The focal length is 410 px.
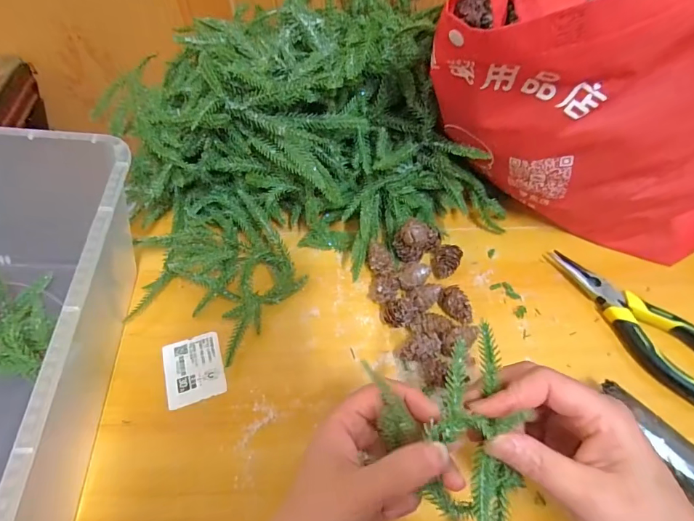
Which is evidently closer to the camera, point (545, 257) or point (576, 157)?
point (576, 157)

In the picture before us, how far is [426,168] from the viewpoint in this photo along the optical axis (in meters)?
0.40

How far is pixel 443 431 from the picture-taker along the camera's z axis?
0.22m

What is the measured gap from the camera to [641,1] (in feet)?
0.83

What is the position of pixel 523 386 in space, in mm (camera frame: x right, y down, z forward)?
(92, 66, 219)

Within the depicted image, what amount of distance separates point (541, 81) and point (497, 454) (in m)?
0.25

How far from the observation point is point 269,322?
14.65 inches

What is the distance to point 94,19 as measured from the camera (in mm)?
570

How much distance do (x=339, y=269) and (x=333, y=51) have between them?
0.20 meters

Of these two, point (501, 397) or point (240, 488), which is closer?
point (501, 397)

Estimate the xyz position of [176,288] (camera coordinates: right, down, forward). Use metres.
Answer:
(-0.167, 0.028, 0.399)

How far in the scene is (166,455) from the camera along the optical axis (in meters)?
0.32

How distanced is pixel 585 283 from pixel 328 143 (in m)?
0.27

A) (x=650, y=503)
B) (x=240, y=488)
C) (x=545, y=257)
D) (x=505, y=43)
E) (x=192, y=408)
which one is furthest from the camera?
(x=545, y=257)

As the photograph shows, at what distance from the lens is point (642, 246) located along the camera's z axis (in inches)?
15.78

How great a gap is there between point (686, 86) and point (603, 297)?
0.17 meters

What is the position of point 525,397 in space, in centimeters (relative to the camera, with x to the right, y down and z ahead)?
(9.2, 7.1, 21.7)

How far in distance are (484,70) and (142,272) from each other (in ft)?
1.17

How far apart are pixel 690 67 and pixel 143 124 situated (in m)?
0.44

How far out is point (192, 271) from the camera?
380 millimetres

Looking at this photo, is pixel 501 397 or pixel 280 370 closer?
pixel 501 397

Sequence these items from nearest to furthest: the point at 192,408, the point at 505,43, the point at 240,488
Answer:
the point at 505,43, the point at 240,488, the point at 192,408

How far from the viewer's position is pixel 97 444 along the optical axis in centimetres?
31.7
